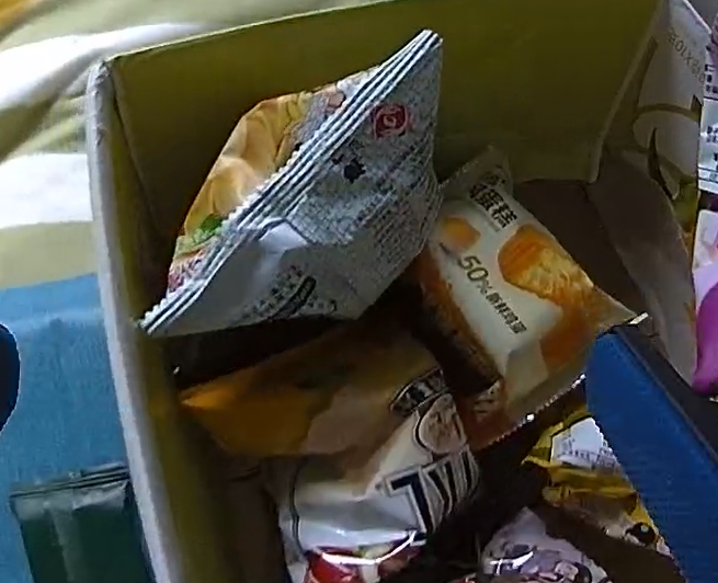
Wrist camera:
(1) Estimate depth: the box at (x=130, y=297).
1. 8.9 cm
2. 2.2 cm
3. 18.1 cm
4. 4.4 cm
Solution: 3
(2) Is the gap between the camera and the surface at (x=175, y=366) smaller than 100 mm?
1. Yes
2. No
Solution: 2
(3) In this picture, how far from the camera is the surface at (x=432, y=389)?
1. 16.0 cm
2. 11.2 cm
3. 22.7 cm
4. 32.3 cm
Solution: 3
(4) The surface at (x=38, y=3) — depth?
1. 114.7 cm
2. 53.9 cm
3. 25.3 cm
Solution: 2
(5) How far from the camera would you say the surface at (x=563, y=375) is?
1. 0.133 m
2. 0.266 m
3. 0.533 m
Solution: 2
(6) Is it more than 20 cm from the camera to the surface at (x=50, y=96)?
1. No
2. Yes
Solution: 2
